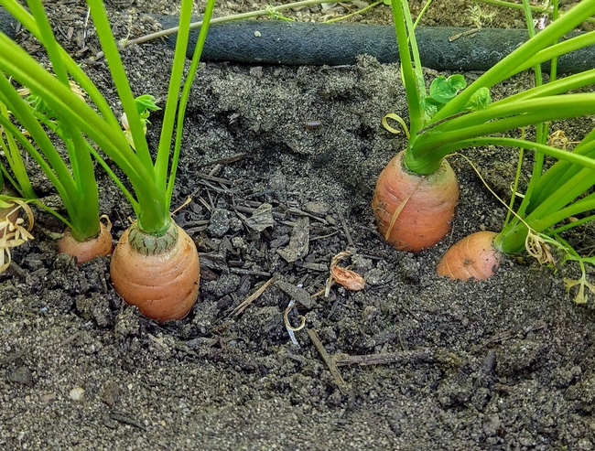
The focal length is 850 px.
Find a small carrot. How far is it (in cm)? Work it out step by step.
Position in the image: (156, 272)
Edges: (125, 230), (187, 314)
Apparent size = √((187 − 125)² + (314 − 230)²) = 104 px
Actual size ≈ 4.1 cm
Distance = focal length × actual size ÷ apparent size = 850 × 4.1 ÷ 104 = 33.5 cm
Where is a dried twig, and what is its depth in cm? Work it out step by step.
Position in the image: (329, 362)
Edges: (308, 328), (347, 393)
Apparent size = √((347 − 308)² + (393 − 328)²) = 76 px
Actual size ≈ 3.0 cm
Distance = focal length × actual size ÷ apparent size = 850 × 3.0 ÷ 76 = 33.6 cm
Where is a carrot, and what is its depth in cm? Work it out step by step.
Position in the image: (415, 205)
Edges: (393, 245), (443, 160)
Apparent size = √((443 − 393)² + (245 − 160)²) = 99 px
Actual size ≈ 4.3 cm
Distance = focal length × actual size ÷ apparent size = 850 × 4.3 ÷ 99 = 36.9 cm
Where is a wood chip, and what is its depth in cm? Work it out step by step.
Position in the image: (297, 241)
Edges: (288, 262), (307, 217)
Apparent size = √((307 − 288)² + (262 − 217)²) = 49 px
Actual size ≈ 2.2 cm
Distance = focal length × actual size ÷ apparent size = 850 × 2.2 ÷ 49 = 38.2 cm
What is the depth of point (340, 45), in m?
0.44
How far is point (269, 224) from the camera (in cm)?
37.8
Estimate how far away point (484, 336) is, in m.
0.34
